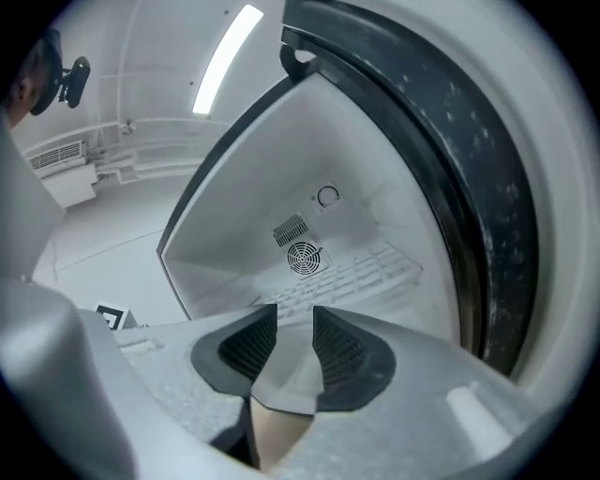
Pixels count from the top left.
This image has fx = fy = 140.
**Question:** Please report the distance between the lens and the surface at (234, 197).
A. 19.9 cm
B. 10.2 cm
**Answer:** A

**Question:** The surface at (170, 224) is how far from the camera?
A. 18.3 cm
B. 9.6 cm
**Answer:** A

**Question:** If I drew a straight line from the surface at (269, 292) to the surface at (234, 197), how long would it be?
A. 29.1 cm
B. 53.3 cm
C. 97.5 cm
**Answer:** A

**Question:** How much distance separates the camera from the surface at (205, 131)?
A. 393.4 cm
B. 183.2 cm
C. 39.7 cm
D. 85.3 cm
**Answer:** B

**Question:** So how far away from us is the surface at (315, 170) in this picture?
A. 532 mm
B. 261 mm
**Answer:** B

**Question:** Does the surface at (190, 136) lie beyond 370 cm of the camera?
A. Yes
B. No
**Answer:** B

